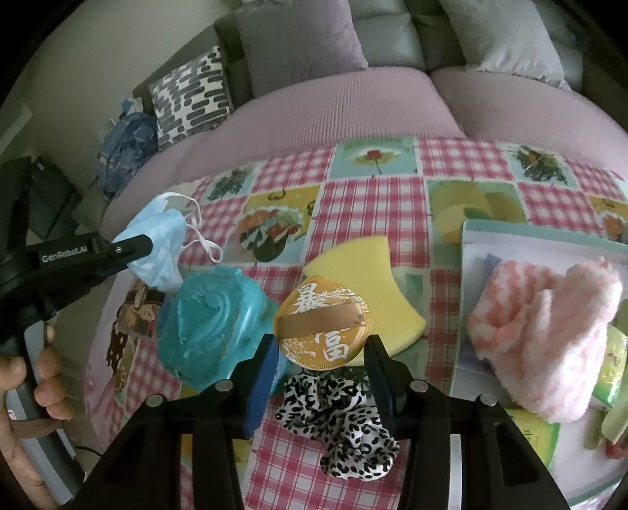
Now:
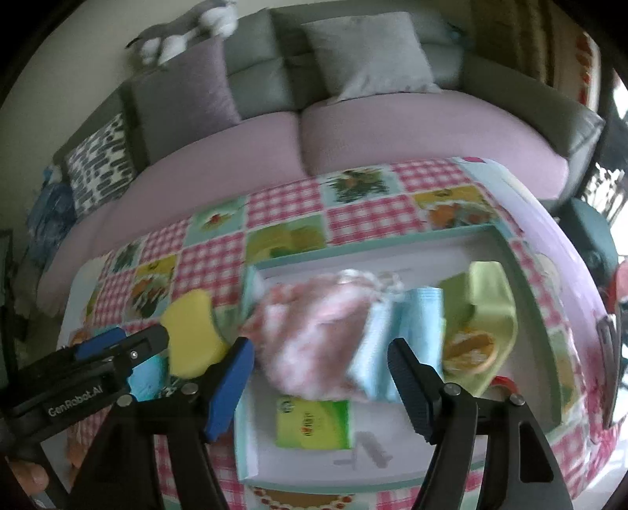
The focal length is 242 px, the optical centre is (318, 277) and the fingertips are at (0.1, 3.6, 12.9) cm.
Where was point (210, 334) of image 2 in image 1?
[403, 303]
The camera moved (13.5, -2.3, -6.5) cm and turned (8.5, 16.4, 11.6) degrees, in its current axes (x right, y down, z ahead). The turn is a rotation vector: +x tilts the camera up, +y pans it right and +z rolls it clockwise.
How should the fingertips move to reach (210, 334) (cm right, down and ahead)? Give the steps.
Match in image 1: (403, 303)
Lens distortion: too large to triangulate
Estimated depth ≈ 23.7 cm
Right of the camera ≈ -11.7 cm
Down from the camera ≈ 6.2 cm
Offset = (right, down, depth) - fingertips = (-11.7, 6.2, 23.7) - (0.1, 3.6, 12.9) = (-11.8, 2.6, 10.8) cm
Between the fingers? no
